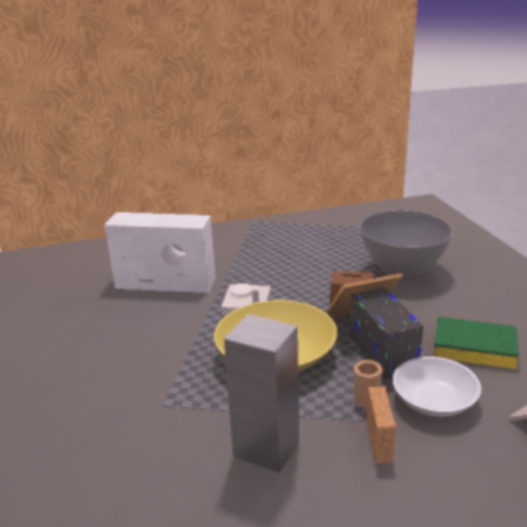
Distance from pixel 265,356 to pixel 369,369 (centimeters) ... 20
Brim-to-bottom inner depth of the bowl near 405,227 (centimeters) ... 7
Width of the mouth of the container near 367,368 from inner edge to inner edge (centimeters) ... 2
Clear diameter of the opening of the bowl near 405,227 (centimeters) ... 14
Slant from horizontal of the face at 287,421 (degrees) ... 90
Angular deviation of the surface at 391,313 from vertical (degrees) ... 90
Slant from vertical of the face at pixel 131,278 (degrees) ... 0
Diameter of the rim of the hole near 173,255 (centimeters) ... 4
